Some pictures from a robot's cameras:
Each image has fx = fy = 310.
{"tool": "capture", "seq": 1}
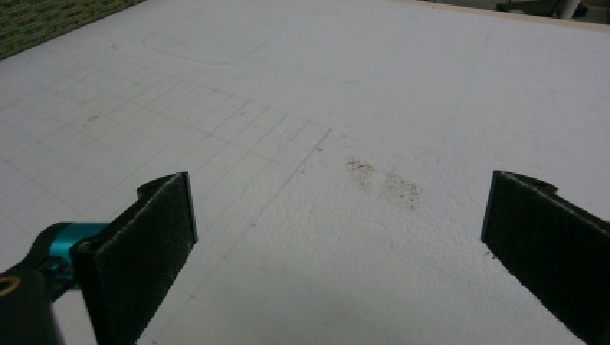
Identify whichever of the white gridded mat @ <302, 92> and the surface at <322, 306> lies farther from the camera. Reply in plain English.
Depth comparison of the white gridded mat @ <302, 92> and the surface at <322, 306>: the farther is the white gridded mat @ <302, 92>.
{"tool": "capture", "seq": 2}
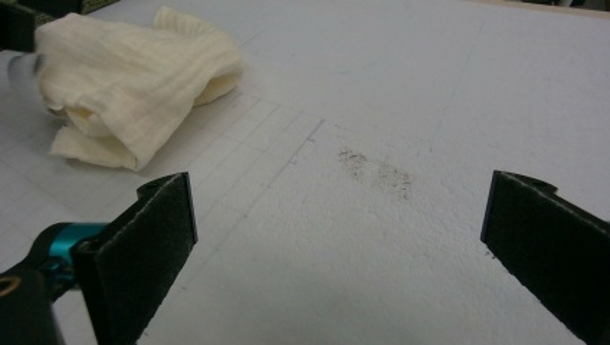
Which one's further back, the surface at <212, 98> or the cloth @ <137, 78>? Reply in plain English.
Comparing the surface at <212, 98> with the cloth @ <137, 78>, the object at greater depth is the surface at <212, 98>.
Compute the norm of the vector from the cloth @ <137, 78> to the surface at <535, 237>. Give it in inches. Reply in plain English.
The distance separating the cloth @ <137, 78> and the surface at <535, 237> is roughly 7.9 inches.
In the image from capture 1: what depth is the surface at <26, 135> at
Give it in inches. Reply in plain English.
Along the camera's viewing axis, the surface at <26, 135> is 9.8 inches out.
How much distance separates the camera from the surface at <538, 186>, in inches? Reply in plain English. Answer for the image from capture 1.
In camera coordinates, the surface at <538, 186> has a depth of 3.0 inches.
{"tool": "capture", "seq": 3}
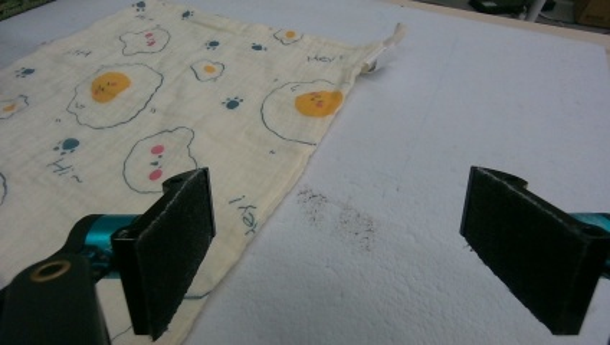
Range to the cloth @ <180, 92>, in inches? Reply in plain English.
Seen from the camera, the cloth @ <180, 92> lies at a depth of 9.9 inches.
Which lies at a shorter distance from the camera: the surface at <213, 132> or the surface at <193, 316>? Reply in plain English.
Weighing the surface at <213, 132> against the surface at <193, 316> for camera distance, the nearer is the surface at <193, 316>.
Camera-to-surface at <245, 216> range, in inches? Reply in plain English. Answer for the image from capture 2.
Looking through the camera, the surface at <245, 216> is about 7.0 inches away.
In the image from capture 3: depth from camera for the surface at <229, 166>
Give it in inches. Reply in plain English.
The estimated depth of the surface at <229, 166> from the camera is 7.8 inches.
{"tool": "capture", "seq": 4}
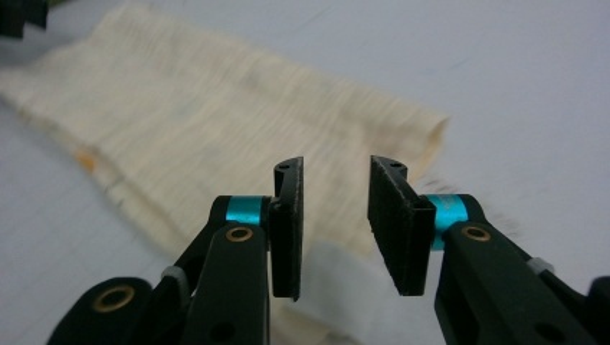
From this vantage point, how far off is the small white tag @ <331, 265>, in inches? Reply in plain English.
The distance from the camera to the small white tag @ <331, 265> comes out to 5.8 inches.
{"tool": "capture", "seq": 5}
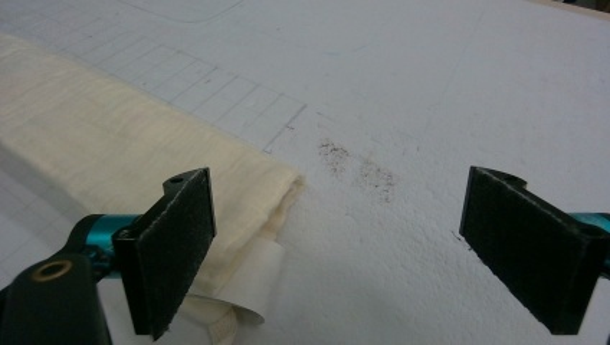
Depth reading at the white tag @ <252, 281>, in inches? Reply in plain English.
The distance from the camera to the white tag @ <252, 281> comes out to 5.3 inches.
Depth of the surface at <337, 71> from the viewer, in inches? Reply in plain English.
Seen from the camera, the surface at <337, 71> lies at a depth of 9.2 inches.
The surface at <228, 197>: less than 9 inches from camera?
Yep
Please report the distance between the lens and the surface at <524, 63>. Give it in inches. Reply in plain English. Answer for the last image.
The range from the camera to the surface at <524, 63> is 9.7 inches.
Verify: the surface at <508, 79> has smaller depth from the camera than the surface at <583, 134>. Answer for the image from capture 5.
Nope
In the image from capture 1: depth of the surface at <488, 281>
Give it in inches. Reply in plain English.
The z-distance from the camera to the surface at <488, 281> is 5.9 inches.
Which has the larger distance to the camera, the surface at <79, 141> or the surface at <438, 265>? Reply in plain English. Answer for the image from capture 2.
Of the surface at <79, 141> and the surface at <438, 265>, the one sitting further away is the surface at <79, 141>.
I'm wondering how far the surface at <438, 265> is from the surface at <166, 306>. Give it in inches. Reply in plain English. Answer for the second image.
The straight-line distance between the surface at <166, 306> and the surface at <438, 265> is 5.1 inches.
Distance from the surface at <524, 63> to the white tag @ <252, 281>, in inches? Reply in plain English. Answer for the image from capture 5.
The distance from the white tag @ <252, 281> to the surface at <524, 63> is 10.3 inches.
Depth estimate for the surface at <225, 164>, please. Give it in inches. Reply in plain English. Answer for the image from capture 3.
By my estimate, the surface at <225, 164> is 7.8 inches from the camera.
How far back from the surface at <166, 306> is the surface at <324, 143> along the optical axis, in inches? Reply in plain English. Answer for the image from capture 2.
The depth of the surface at <324, 143> minus the depth of the surface at <166, 306> comes out to 2.7 inches.
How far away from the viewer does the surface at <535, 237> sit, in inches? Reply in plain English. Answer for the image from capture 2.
The camera sees the surface at <535, 237> at a depth of 2.9 inches.
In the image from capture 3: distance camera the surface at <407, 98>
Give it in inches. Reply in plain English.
The estimated depth of the surface at <407, 98> from the camera is 9.5 inches.
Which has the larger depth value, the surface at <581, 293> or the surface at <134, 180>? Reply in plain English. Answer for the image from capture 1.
Of the pair the surface at <581, 293> and the surface at <134, 180>, the one farther out is the surface at <134, 180>.
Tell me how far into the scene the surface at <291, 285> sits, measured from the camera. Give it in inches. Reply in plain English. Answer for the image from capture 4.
From where the picture was taken, the surface at <291, 285> is about 3.1 inches away.
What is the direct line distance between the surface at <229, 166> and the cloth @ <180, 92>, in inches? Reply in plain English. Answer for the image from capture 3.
The Euclidean distance from the surface at <229, 166> to the cloth @ <180, 92> measures 3.8 inches.
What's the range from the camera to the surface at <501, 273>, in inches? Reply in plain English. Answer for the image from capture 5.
The depth of the surface at <501, 273> is 3.2 inches.
